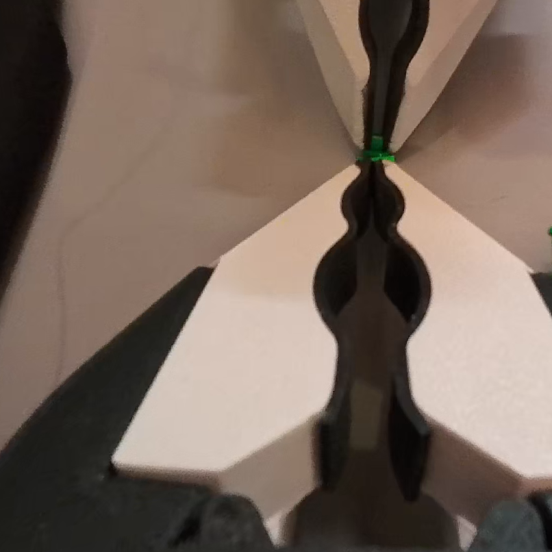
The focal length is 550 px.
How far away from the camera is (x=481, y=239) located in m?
0.097

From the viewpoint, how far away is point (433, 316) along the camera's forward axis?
0.276ft

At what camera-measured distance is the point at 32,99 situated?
195mm

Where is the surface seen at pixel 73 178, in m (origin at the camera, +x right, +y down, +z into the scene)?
(-0.065, -0.034, 0.197)

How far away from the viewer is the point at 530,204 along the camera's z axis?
0.137 meters

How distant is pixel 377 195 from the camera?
12.1 cm

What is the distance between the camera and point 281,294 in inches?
3.60

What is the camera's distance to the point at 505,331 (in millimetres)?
79

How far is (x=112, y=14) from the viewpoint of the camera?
20.5 centimetres

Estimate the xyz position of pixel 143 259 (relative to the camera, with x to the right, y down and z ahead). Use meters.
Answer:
(-0.039, -0.006, 0.180)

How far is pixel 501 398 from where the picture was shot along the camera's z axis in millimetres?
71
